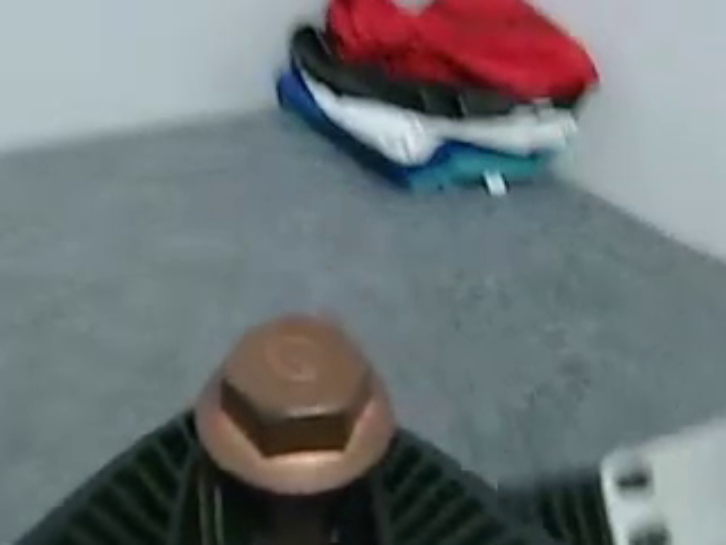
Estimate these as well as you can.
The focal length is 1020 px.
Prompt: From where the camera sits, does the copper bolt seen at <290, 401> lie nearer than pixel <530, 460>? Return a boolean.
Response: true

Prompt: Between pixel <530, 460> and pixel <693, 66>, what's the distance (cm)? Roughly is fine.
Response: Straight line: 35 centimetres.

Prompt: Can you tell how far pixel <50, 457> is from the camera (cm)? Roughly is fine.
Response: It's roughly 38 centimetres from the lens.

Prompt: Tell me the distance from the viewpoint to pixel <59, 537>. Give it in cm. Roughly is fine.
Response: About 10 centimetres from the camera.

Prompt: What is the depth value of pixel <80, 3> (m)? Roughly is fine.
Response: About 0.57 metres.

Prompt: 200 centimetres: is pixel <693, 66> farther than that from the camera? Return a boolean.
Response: false

